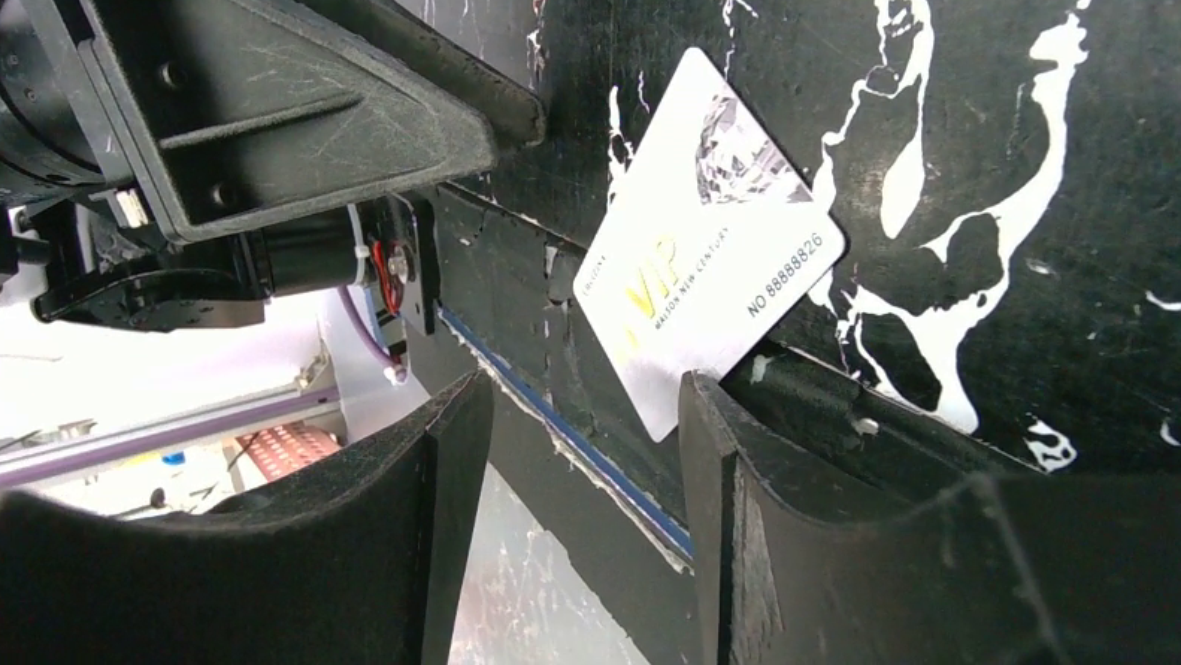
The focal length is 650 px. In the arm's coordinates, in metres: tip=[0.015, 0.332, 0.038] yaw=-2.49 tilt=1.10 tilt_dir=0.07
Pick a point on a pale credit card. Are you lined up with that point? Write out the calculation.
Pale credit card: at (717, 242)
Going straight down, the gripper lands at: (667, 364)
Offset right in the picture ≈ 0.015 m
Offset up in the picture ≈ 0.034 m
Picture right, in the arm's axes = (cos(yaw), sin(yaw)) = (cos(-2.49), sin(-2.49)) = (-0.795, -0.606)
Picture up, in the arm's axes = (-sin(yaw), cos(yaw)) = (0.606, -0.795)
Move = offset right × picture right + offset up × picture up = 0.015 × (-0.795, -0.606) + 0.034 × (0.606, -0.795) = (0.009, -0.036) m
Target = tip + move = (0.015, 0.332) + (0.009, -0.036) = (0.024, 0.296) m
Length of the move = √(0.009² + (-0.036)²) = 0.037 m
Lined up (within 0.02 m)? 0.037 ≥ 0.02, so no
